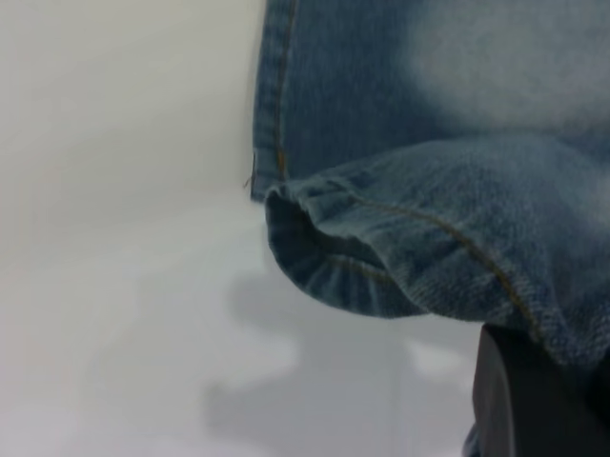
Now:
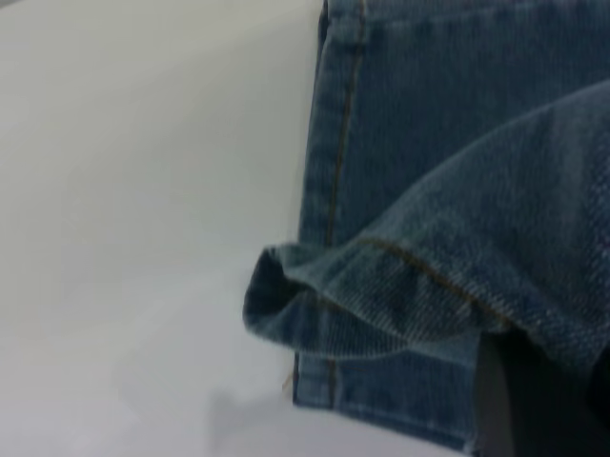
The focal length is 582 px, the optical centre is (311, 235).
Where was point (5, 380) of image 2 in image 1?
[17, 184]
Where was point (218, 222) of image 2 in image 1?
[192, 63]
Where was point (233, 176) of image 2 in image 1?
[204, 27]
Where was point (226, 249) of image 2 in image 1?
[198, 85]
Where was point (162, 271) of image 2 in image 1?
[146, 102]
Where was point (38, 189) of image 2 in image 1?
[43, 35]
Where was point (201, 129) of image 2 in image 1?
out of view
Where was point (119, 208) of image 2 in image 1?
[110, 50]
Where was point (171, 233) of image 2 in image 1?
[153, 72]
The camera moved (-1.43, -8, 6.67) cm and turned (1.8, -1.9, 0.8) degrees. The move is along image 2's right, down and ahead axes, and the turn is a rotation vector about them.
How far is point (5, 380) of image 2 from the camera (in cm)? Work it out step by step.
In image 1: (17, 184)
Lens distortion: small
Without the rotation = (17, 184) rotated by (-1.8, 1.9, -0.8) degrees = (41, 207)
Shift in y = 207 − 380 = -173 px
Pixels from centre = 207 − 235 = -28 px
Depth = (focal length × move down − pixels from centre × move ahead) / shift = (582 × (-8) − (-28) × 6.67) / (-173) = (-4656 − (-186.76)) / (-173) = -4469.24 / (-173) = 25.8 cm
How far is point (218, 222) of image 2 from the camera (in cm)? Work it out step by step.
In image 1: (192, 63)
Lens distortion: small
Without the rotation = (192, 63) rotated by (-1.8, 1.9, -0.8) degrees = (211, 85)
Shift in y = 85 − 222 = -137 px
Pixels from centre = 85 − 235 = -150 px
Depth = (focal length × move down − pixels from centre × move ahead) / shift = (582 × (-8) − (-150) × 6.67) / (-137) = (-4656 − (-1000.5)) / (-137) = -3655.5 / (-137) = 26.7 cm
